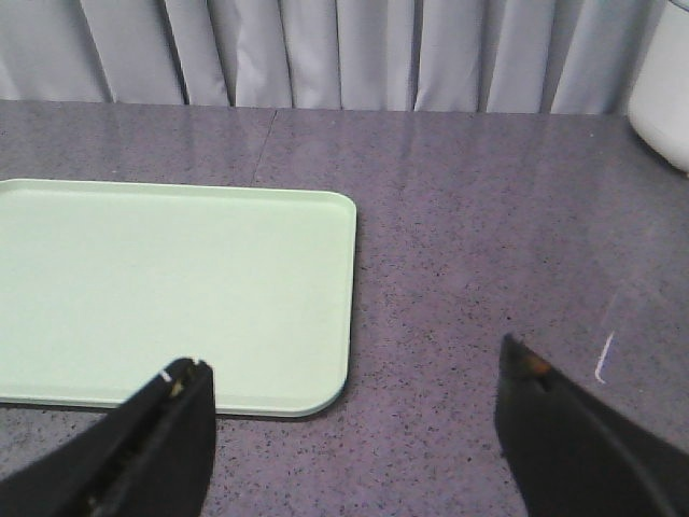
If I wanted my jaws lined up with the tray at 130,277, how far would I slide sideways? A rough figure will do. Left 0.18 m.
Approach-axis distance from fingertips to the tray at 130,277, please. A rough figure will do. About 0.30 m.
